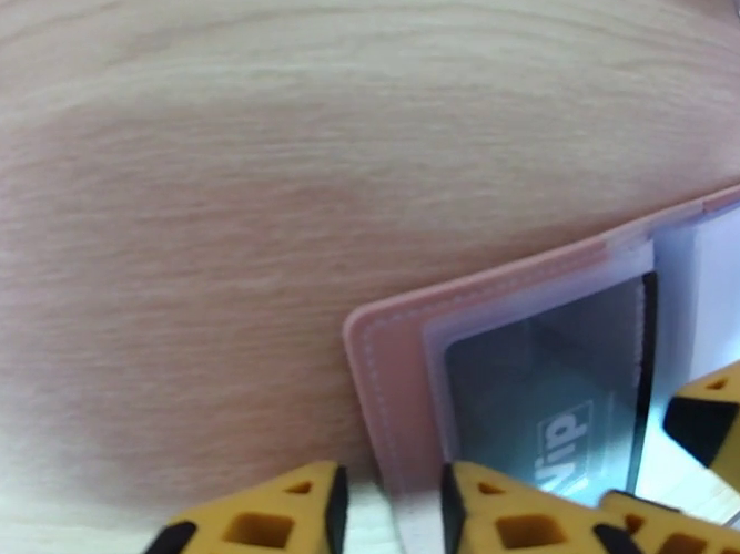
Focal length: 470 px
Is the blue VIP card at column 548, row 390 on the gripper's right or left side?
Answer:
right
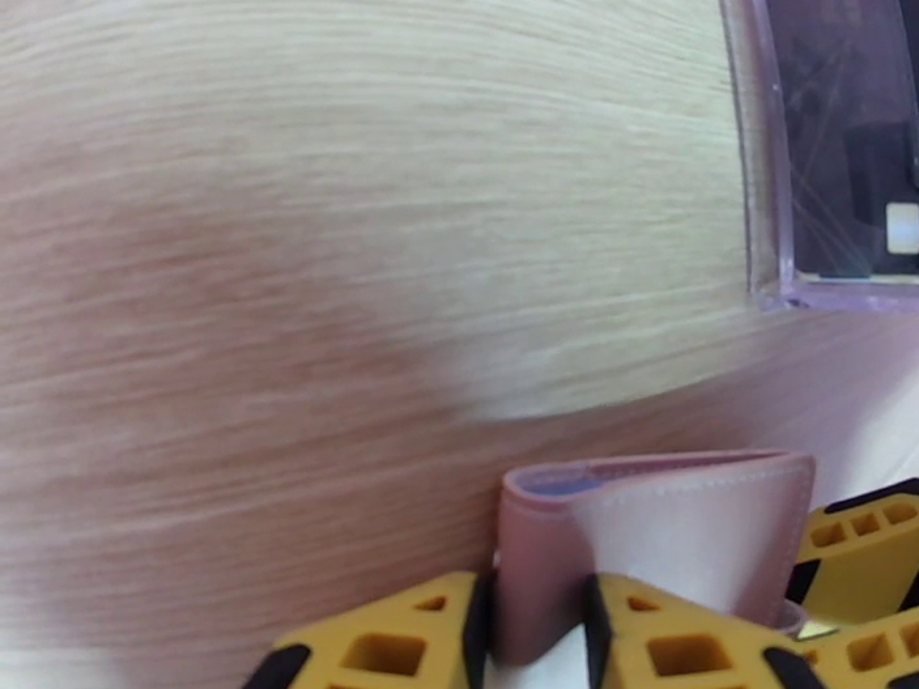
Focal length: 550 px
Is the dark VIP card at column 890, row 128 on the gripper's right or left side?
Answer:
right
